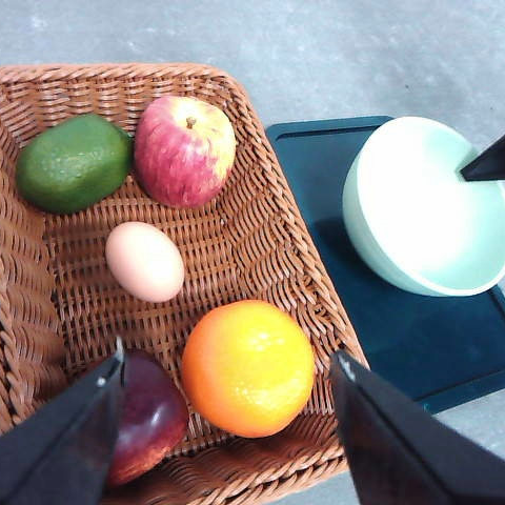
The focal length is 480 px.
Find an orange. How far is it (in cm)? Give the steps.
Location: (248, 355)
Endpoints: (189, 337), (308, 397)
Size in pixels = √((308 − 189)² + (397 − 337)²) = 133 px
Physical size ≈ 7.5 cm
Distance = focal length × physical size ÷ size in pixels = 480 × 7.5 ÷ 133 = 27.1 cm
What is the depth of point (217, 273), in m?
0.351
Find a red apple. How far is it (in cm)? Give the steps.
Location: (185, 142)
Endpoints: (185, 97), (185, 206)
Size in pixels = 206 − 97 = 109 px
Physical size ≈ 7.6 cm
Distance = focal length × physical size ÷ size in pixels = 480 × 7.6 ÷ 109 = 33.5 cm
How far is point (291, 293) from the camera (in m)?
0.320
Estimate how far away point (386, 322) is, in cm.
37.8
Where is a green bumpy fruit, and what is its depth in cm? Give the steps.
Location: (78, 160)
Endpoints: (20, 192), (130, 137)
Size in pixels = √((130 − 20)² + (192 − 137)²) = 123 px
Physical size ≈ 8.1 cm
Distance = focal length × physical size ÷ size in pixels = 480 × 8.1 ÷ 123 = 31.6 cm
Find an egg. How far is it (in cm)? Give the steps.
Location: (143, 258)
Endpoints: (113, 229), (176, 293)
Size in pixels = √((176 − 113)² + (293 − 229)²) = 90 px
Physical size ≈ 5.8 cm
Distance = focal length × physical size ÷ size in pixels = 480 × 5.8 ÷ 90 = 30.9 cm
